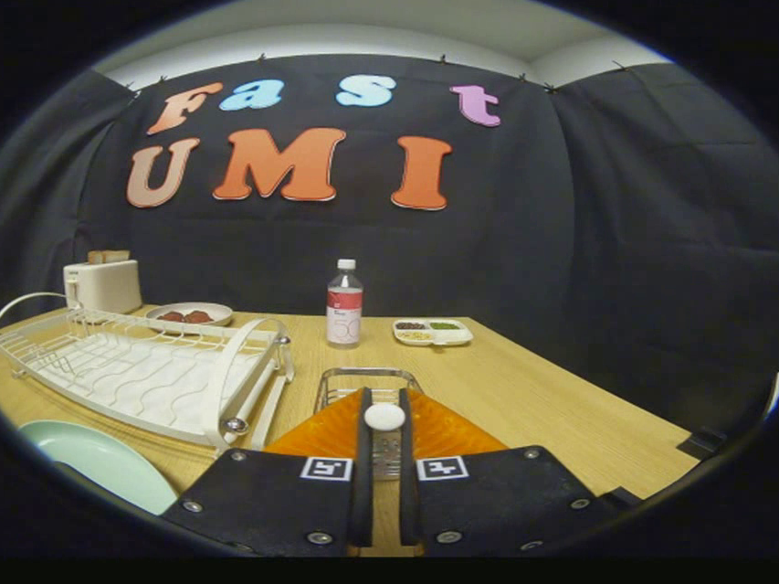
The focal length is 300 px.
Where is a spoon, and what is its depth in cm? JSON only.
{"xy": [385, 418], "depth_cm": 10.5}
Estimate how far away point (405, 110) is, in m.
0.71
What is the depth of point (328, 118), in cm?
69.3
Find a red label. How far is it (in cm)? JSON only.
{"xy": [343, 303], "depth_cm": 51.3}
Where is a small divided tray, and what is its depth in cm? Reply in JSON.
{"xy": [433, 331], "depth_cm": 62.6}
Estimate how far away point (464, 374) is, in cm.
45.5
